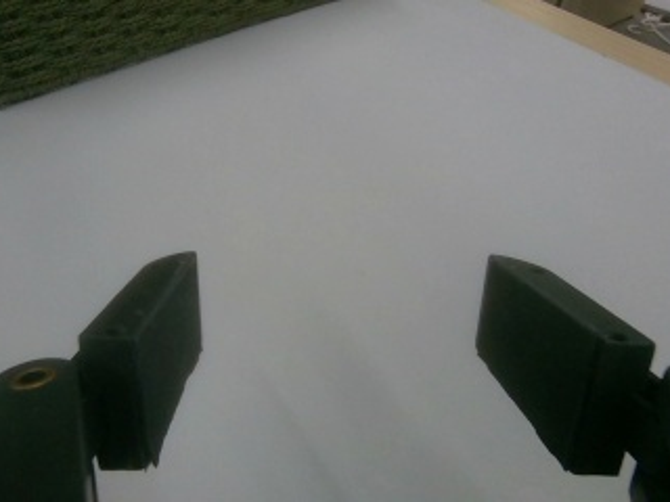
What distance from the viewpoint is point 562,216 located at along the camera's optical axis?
0.27 metres

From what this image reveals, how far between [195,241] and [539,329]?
7.80 inches

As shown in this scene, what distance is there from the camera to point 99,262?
23.3 centimetres

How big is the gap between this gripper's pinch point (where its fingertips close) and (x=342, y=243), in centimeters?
13.8

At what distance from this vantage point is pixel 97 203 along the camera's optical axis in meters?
0.26

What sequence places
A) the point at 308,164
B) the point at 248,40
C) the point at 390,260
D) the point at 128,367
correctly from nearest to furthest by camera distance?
the point at 128,367
the point at 390,260
the point at 308,164
the point at 248,40

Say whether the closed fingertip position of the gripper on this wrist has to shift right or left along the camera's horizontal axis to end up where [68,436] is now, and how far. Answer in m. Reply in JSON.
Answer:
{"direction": "left", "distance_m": 0.032}

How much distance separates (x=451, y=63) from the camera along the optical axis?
37.6cm

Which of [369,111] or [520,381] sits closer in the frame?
[520,381]

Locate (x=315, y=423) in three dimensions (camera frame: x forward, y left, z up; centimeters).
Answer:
(18.9, 0.9, -7.2)

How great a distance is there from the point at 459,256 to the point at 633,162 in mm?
150

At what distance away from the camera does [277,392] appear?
0.643 ft

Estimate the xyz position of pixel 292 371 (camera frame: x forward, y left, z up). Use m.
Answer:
(0.202, 0.019, -0.054)

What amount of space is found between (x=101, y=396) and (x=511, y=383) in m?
0.07

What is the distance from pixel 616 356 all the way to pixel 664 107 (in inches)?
14.22

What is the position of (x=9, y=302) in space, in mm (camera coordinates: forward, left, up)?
(215, 164, -26)

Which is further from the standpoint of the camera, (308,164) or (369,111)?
(369,111)

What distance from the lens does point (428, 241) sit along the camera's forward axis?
0.25m

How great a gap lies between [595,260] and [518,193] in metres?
0.06

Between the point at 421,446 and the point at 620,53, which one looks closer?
the point at 421,446

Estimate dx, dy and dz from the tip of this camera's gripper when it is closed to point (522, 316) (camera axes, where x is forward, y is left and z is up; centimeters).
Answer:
(-2.5, -3.5, -0.6)

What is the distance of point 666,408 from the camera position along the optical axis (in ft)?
0.21

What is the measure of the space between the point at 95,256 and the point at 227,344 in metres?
0.09

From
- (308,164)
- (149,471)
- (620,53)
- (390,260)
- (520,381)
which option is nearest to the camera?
(520,381)

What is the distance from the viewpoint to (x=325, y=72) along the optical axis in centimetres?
36.0

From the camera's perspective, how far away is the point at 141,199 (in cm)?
26.4

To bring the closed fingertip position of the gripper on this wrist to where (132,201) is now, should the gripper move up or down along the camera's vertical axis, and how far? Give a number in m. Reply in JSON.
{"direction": "up", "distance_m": 0.036}
